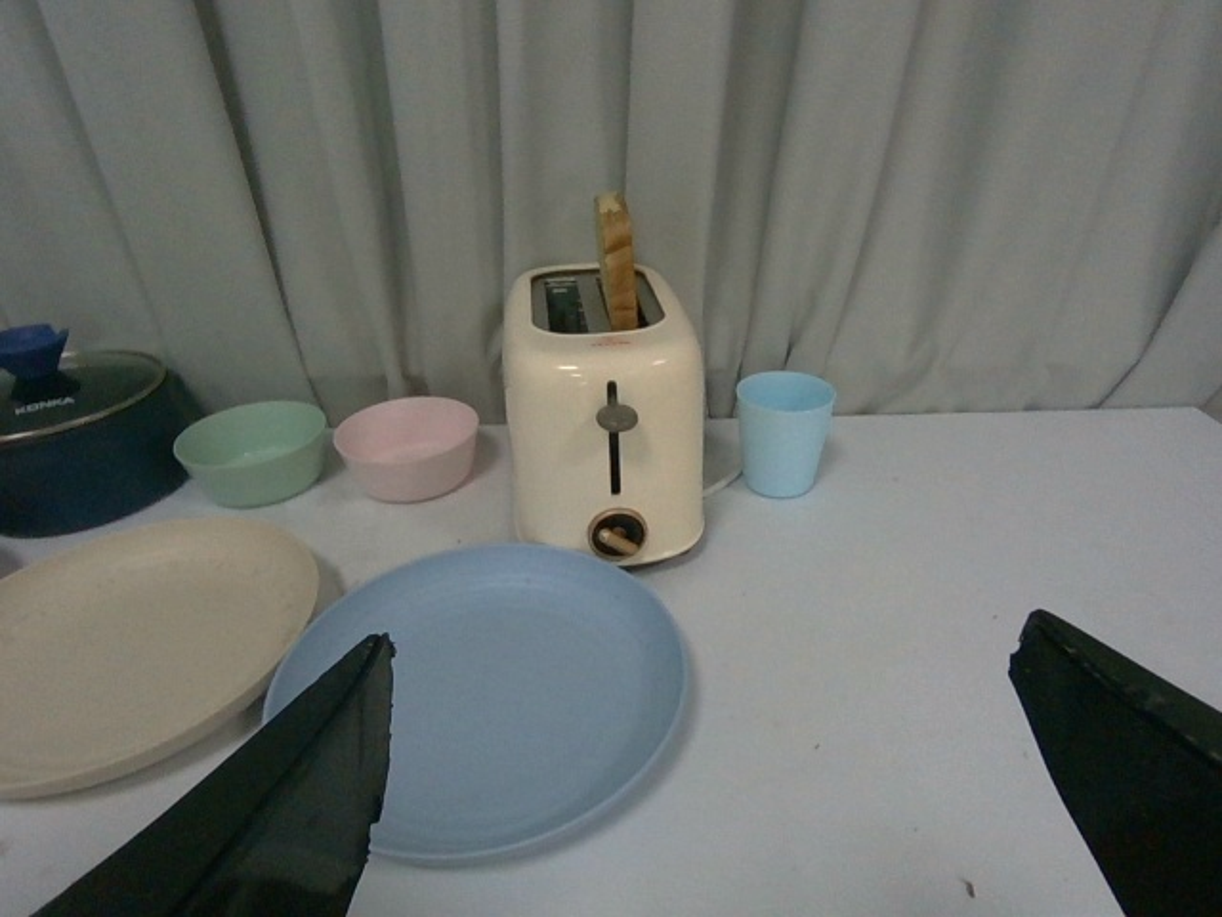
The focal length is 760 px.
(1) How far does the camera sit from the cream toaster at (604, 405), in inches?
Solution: about 18.1 in
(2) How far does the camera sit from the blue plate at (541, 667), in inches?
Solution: about 17.9 in
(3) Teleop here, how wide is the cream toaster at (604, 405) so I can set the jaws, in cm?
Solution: about 12.7 cm
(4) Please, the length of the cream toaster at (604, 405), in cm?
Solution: about 18.3 cm
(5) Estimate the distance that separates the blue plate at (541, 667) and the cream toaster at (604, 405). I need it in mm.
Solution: about 161 mm
